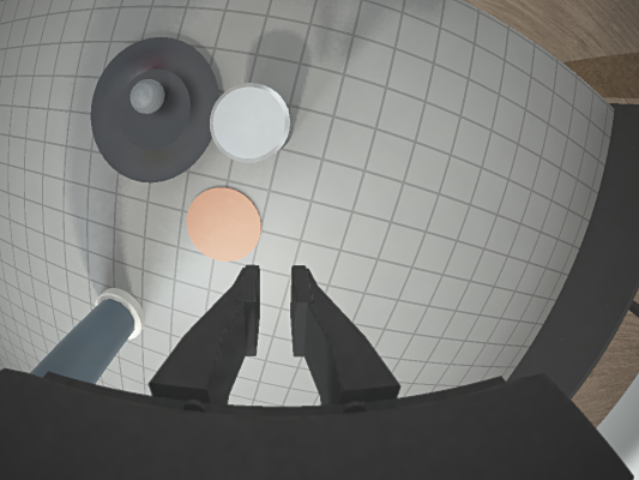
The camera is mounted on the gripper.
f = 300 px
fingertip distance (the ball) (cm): 28.2
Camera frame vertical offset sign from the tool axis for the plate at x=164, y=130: up
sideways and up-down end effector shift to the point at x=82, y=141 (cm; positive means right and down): [-28.2, -8.4]
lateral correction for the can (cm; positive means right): -2.0
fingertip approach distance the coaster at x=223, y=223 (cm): 24.4
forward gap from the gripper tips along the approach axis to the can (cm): 11.9
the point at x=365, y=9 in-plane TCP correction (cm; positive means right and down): [10.7, -23.8]
